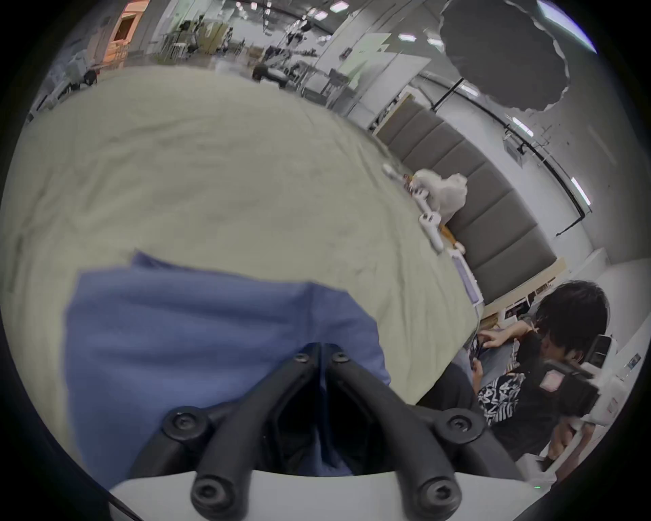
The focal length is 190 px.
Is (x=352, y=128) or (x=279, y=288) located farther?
(x=352, y=128)

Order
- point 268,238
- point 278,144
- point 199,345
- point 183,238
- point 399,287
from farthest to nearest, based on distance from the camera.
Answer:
point 278,144 > point 399,287 > point 268,238 > point 183,238 > point 199,345

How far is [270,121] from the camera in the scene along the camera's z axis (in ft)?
1.138

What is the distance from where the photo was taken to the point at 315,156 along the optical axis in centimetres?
35.3

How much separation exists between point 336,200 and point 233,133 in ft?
0.691

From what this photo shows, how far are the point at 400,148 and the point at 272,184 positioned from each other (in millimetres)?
943

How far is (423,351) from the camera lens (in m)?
0.228

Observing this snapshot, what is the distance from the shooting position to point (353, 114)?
103.76 inches

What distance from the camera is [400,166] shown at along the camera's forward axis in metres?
0.793

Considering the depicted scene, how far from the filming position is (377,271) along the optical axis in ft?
0.859

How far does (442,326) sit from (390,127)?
1.110m

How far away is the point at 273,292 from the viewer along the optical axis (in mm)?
138

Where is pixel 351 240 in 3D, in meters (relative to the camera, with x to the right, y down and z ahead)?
(0.035, -0.028, 0.264)

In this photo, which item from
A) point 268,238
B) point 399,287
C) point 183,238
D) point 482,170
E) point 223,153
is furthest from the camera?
point 482,170

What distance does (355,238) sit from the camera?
10.72 inches

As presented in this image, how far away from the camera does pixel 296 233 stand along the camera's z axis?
212 mm

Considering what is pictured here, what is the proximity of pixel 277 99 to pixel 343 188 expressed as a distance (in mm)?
499

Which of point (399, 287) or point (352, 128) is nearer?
point (399, 287)

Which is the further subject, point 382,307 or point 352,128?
point 352,128

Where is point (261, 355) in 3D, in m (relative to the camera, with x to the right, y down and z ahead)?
(-0.043, 0.063, 0.114)

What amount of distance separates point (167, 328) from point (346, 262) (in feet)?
0.644

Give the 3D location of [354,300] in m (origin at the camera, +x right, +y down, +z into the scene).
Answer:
(0.028, 0.040, 0.189)

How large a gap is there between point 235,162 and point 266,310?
0.663ft
